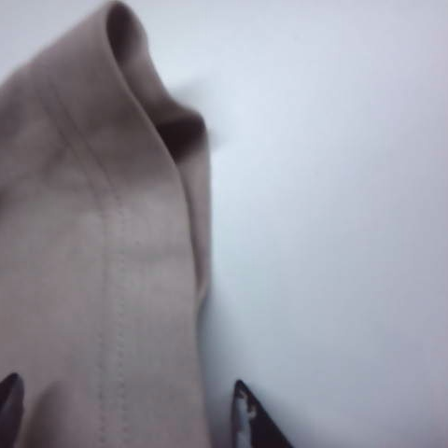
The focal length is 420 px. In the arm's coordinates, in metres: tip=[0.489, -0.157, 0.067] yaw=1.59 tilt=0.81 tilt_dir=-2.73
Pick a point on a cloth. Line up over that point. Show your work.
Cloth: at (37, 226)
Spot straight below the gripper: (145, 380)
Offset right in the picture ≈ -0.036 m
Offset up in the picture ≈ 0.040 m
Picture right, in the arm's axes = (cos(yaw), sin(yaw)) = (cos(1.59), sin(1.59)) = (-0.019, 1.000)
Picture up, in the arm's axes = (-sin(yaw), cos(yaw)) = (-1.000, -0.019)
Move = offset right × picture right + offset up × picture up = -0.036 × (-0.019, 1.000) + 0.040 × (-1.000, -0.019) = (-0.039, -0.037) m
Target = tip + move = (0.489, -0.157) + (-0.039, -0.037) = (0.450, -0.194) m
Length of the move = √((-0.039)² + (-0.037)²) = 0.054 m
Lined up already (within 0.02 m)? 0.054 ≥ 0.02, so no
